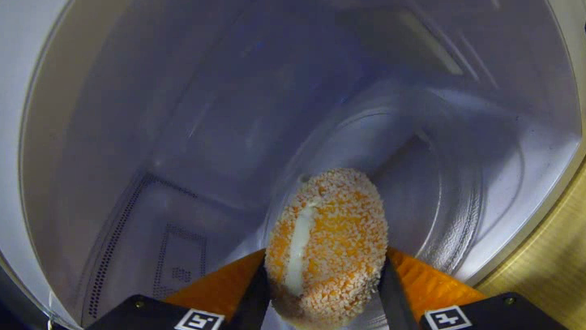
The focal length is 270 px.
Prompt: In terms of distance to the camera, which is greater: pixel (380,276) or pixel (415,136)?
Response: pixel (415,136)

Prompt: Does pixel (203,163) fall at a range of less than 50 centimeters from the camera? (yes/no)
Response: yes

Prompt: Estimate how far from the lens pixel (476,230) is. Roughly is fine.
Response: 11 centimeters

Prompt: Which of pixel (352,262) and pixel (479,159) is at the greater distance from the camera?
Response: pixel (479,159)

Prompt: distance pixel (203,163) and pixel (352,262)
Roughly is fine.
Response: 22 centimeters

